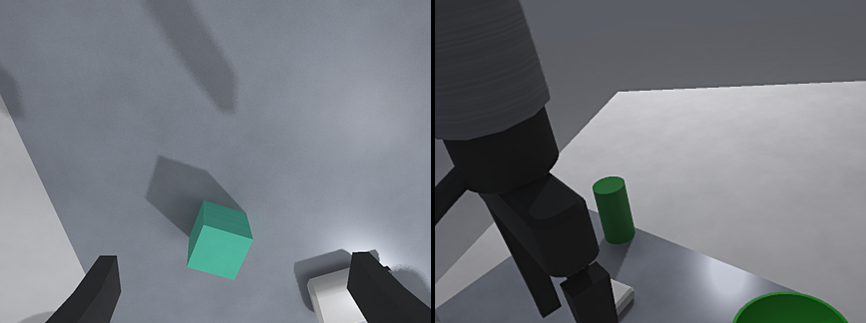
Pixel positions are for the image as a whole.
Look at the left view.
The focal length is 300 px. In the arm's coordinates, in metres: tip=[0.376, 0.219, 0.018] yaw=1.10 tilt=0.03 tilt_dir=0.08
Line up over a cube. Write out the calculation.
Cube: at (219, 240)
Where the gripper would land: (225, 205)
Gap right in the image ≈ -0.005 m
Gap up in the image ≈ -0.005 m
Image right, in the arm's axes = (cos(yaw), sin(yaw)) = (cos(1.10), sin(1.10)) = (0.454, 0.891)
Image up, in the arm's axes = (-sin(yaw), cos(yaw)) = (-0.891, 0.454)
Move = gap right * image right + gap up * image up = -0.005 * (0.454, 0.891) + (-0.005) * (-0.891, 0.454) = (0.002, -0.007) m
New position = tip + move = (0.376, 0.219) + (0.002, -0.007) = (0.378, 0.212) m
Distance to move = sqrt(0.002^2 + (-0.007)^2) = 0.007 m
Lined up already (within 0.02 m)? 0.007 < 0.02, so yes
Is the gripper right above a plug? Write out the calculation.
Plug: at (334, 298)
Where the gripper would land: (225, 205)
Gap right in the image ≈ 0.067 m
Gap up in the image ≈ -0.059 m
Image right, in the arm's axes = (cos(yaw), sin(yaw)) = (cos(1.10), sin(1.10)) = (0.454, 0.891)
Image up, in the arm's axes = (-sin(yaw), cos(yaw)) = (-0.891, 0.454)
Move = gap right * image right + gap up * image up = 0.067 * (0.454, 0.891) + (-0.059) * (-0.891, 0.454) = (0.083, 0.033) m
New position = tip + move = (0.376, 0.219) + (0.083, 0.033) = (0.459, 0.252) m
Distance to move = sqrt(0.083^2 + 0.033^2) = 0.089 m
Lined up (within 0.02 m)? 0.089 >= 0.02, so no
